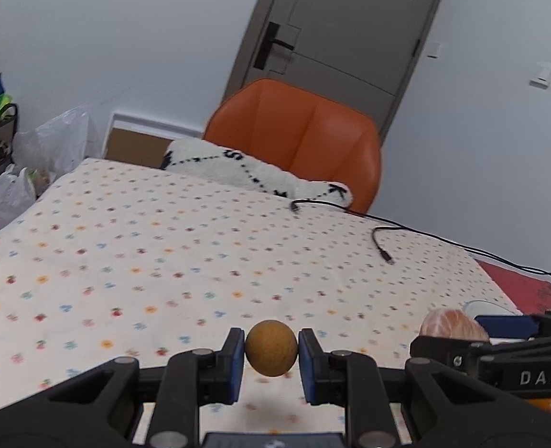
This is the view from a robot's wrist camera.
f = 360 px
Which sits in front relative to the camera, the grey panelled door at 344,19 or the surface at 78,245?
The surface at 78,245

The surface at 337,341 — depth in millimetres? Roughly is fine. Say it as you would aloud.
Two hundred eighty-two millimetres

The surface at 142,28 and the surface at 219,334: which is further from the camera?
The surface at 142,28

From where the camera sits, does the surface at 83,93 lie nearer than the surface at 125,411?
No

What is the distance between the camera and the surface at 322,300 in millimetres? Roughly is fine. Say it as you would aloud.
Three hundred twenty-nine millimetres

Distance, the grey panelled door at 344,19 to the surface at 219,334 in millimetres? Roughly is fine. Say it as you would aloud.
One thousand six hundred seventy-one millimetres

Work out how far the surface at 337,341 is from the surface at 83,93. Measure in millimetres. Roughly is fine. Say it as you would aloud.
One thousand six hundred sixteen millimetres

